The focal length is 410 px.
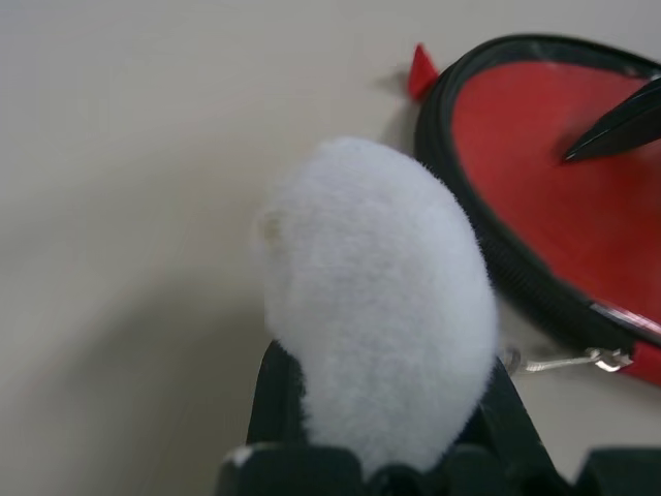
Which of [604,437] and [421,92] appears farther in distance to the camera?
[421,92]

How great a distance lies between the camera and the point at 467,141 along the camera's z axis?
16.2 cm

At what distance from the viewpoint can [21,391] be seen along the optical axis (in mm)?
104

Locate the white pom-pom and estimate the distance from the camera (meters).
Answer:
(377, 300), 0.058 meters

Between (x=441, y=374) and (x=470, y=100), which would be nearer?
(x=441, y=374)

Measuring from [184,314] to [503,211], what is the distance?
0.11 m

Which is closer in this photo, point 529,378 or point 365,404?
point 365,404

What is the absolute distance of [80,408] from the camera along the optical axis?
10.3 centimetres

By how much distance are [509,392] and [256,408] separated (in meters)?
0.04

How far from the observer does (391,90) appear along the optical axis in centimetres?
19.0

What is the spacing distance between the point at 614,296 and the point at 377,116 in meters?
0.11

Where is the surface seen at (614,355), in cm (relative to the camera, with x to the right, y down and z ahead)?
(8.6, 3.0, 12.1)

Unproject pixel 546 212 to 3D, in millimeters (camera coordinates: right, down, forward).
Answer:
(80, -15, 148)

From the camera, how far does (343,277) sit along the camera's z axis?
6.0 centimetres

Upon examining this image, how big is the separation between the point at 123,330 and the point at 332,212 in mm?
81

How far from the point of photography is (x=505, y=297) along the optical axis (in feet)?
0.45

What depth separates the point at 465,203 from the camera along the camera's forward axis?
144mm

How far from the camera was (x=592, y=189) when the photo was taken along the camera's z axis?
6.19 inches
